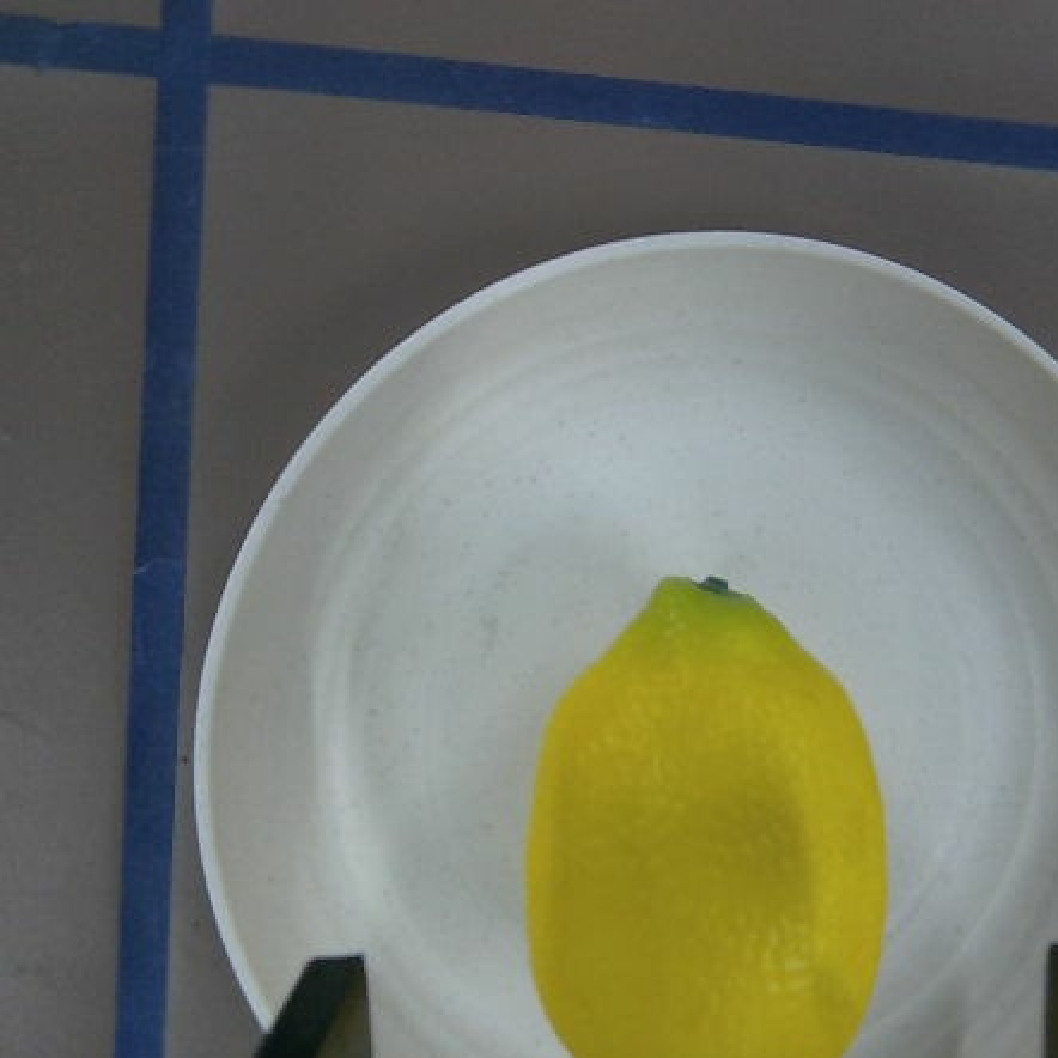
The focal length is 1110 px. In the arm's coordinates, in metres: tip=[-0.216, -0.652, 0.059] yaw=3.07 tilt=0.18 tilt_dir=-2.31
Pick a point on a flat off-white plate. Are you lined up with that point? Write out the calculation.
Flat off-white plate: at (446, 479)
Where the gripper would land: (688, 956)
Error right in the image ≈ -0.038 m
Error up in the image ≈ 0.079 m
Image right, in the arm's axes = (cos(yaw), sin(yaw)) = (cos(3.07), sin(3.07)) = (-0.997, 0.072)
Image up, in the arm's axes = (-sin(yaw), cos(yaw)) = (-0.072, -0.997)
Move = error right × image right + error up × image up = -0.038 × (-0.997, 0.072) + 0.079 × (-0.072, -0.997) = (0.032, -0.081) m
Target = tip + move = (-0.216, -0.652) + (0.032, -0.081) = (-0.184, -0.733) m
Length of the move = √(0.032² + (-0.081)²) = 0.087 m
Lined up (within 0.02 m)? 0.087 ≥ 0.02, so no
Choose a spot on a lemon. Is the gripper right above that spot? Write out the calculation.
Lemon: at (709, 862)
Where the gripper would land: (688, 956)
Error right in the image ≈ 0.003 m
Error up in the image ≈ 0.013 m
Image right, in the arm's axes = (cos(yaw), sin(yaw)) = (cos(3.07), sin(3.07)) = (-0.997, 0.072)
Image up, in the arm's axes = (-sin(yaw), cos(yaw)) = (-0.072, -0.997)
Move = error right × image right + error up × image up = 0.003 × (-0.997, 0.072) + 0.013 × (-0.072, -0.997) = (-0.004, -0.013) m
Target = tip + move = (-0.216, -0.652) + (-0.004, -0.013) = (-0.220, -0.665) m
Length of the move = √((-0.004)² + (-0.013)²) = 0.014 m
Lined up (within 0.02 m)? 0.014 < 0.02, so yes
